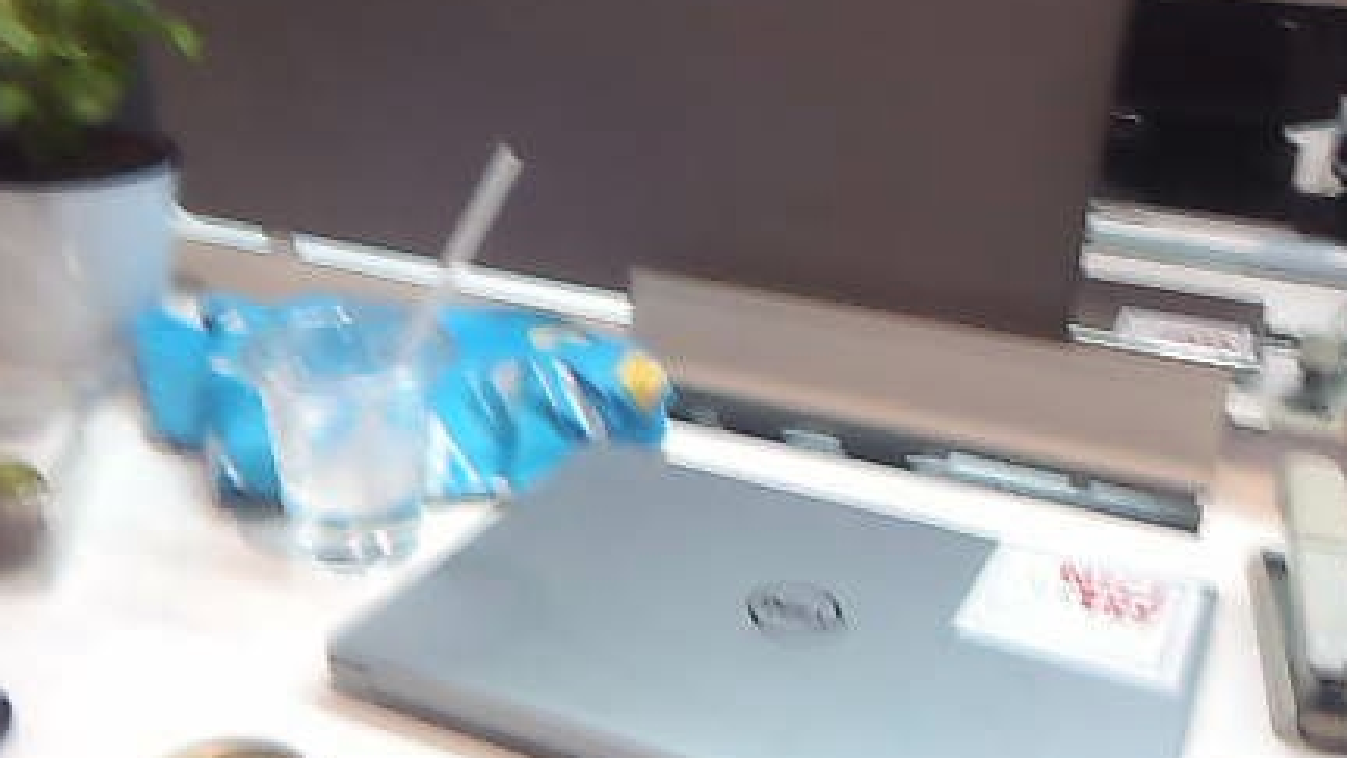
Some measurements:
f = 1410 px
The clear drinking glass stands 0.10 m high.
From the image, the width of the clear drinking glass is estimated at 0.07 m.
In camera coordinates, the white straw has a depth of 0.63 m.
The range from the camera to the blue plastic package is 0.77 m.
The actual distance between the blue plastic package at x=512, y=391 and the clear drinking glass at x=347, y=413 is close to 0.16 m.
